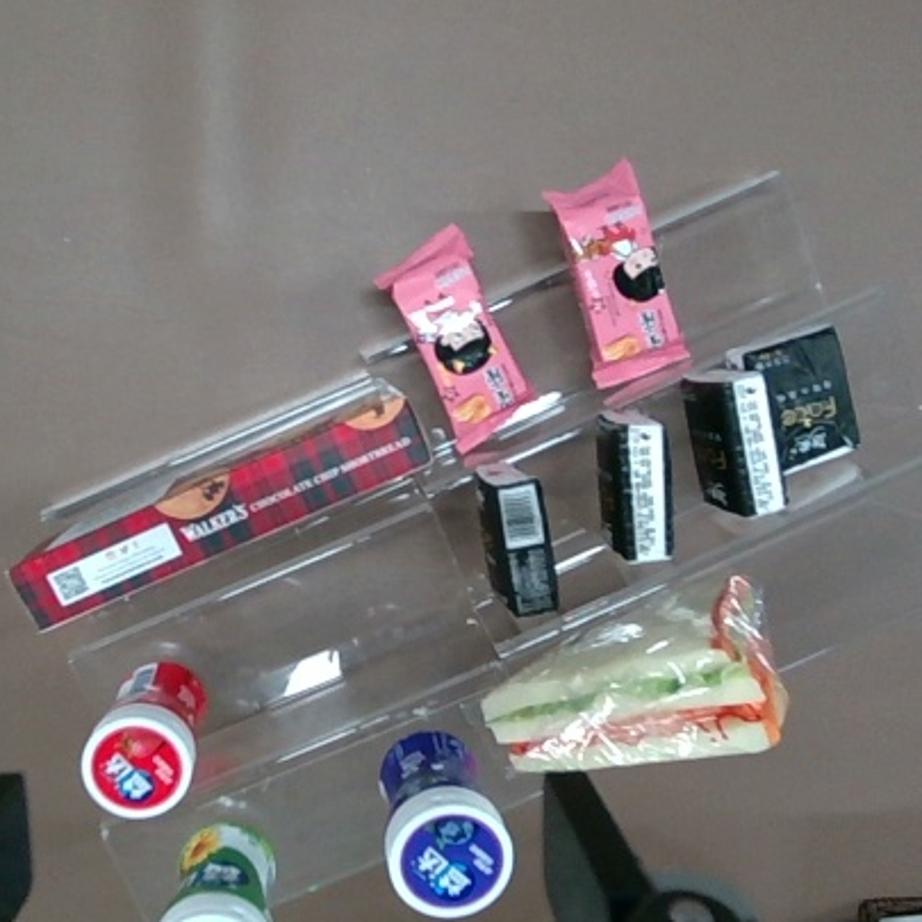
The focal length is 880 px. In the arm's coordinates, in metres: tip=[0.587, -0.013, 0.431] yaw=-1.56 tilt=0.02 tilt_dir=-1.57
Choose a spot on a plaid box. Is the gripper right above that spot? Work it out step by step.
Plaid box: at (367, 445)
Going straight down, the gripper lands at: (324, 501)
Gap right in the image ≈ 0.024 m
Gap up in the image ≈ 0.030 m
Image right, in the arm's axes = (cos(yaw), sin(yaw)) = (cos(-1.56), sin(-1.56)) = (0.011, -1.000)
Image up, in the arm's axes = (-sin(yaw), cos(yaw)) = (1.000, 0.011)
Move = gap right * image right + gap up * image up = 0.024 * (0.011, -1.000) + 0.030 * (1.000, 0.011) = (0.030, -0.024) m
New position = tip + move = (0.587, -0.013) + (0.030, -0.024) = (0.617, -0.037) m
Length of the move = sqrt(0.030^2 + (-0.024)^2) = 0.038 m
Lined up (within 0.02 m)? 0.038 >= 0.02, so no
